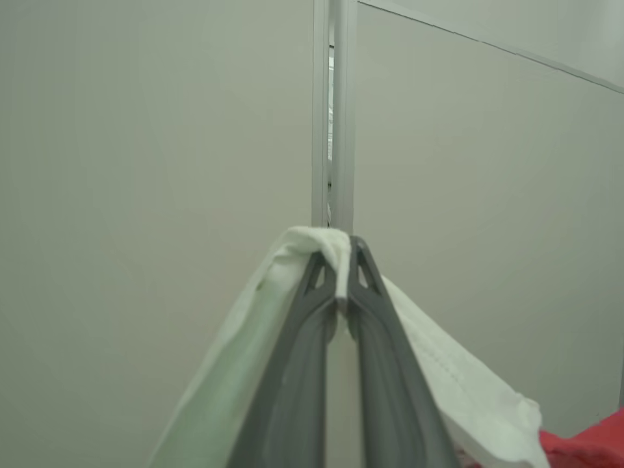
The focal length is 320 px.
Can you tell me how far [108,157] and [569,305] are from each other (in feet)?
3.230

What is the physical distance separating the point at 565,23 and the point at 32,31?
3.027ft

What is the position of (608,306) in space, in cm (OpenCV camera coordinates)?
(81.5, 20.3, 77.1)

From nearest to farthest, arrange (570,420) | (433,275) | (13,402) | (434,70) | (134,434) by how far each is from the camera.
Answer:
(13,402), (134,434), (434,70), (433,275), (570,420)

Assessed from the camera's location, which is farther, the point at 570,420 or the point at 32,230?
the point at 570,420

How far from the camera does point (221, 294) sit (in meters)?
0.476

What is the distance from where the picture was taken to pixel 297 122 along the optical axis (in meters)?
0.477

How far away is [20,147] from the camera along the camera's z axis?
389 millimetres

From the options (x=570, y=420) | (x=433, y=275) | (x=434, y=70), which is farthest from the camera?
(x=570, y=420)

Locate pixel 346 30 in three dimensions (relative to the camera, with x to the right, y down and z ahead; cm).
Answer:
(5.3, -31.5, 47.1)

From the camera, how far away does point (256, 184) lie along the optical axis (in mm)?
472

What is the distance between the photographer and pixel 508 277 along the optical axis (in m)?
0.646

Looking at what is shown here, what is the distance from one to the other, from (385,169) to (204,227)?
29.8cm

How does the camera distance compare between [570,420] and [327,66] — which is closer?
[327,66]

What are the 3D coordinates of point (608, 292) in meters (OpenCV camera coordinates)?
(0.803, 0.163, 0.761)

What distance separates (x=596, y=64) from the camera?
2.060 feet

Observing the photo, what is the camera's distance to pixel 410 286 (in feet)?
1.890

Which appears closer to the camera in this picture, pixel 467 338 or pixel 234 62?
pixel 234 62

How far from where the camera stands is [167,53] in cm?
41.8

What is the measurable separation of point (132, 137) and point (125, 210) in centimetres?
9.3

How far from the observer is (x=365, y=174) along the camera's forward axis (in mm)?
518

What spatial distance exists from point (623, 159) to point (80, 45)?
1.118 metres

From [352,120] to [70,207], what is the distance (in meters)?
0.397
